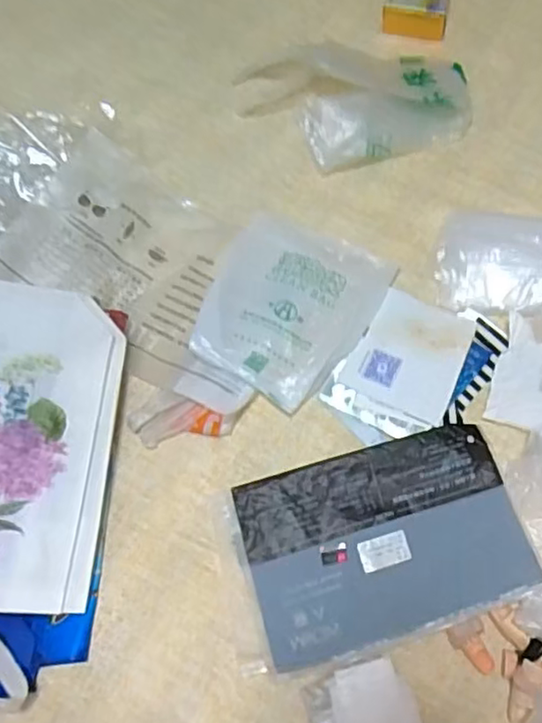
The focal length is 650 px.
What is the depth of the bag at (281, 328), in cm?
72.8
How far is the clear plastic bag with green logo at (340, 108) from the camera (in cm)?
82.6
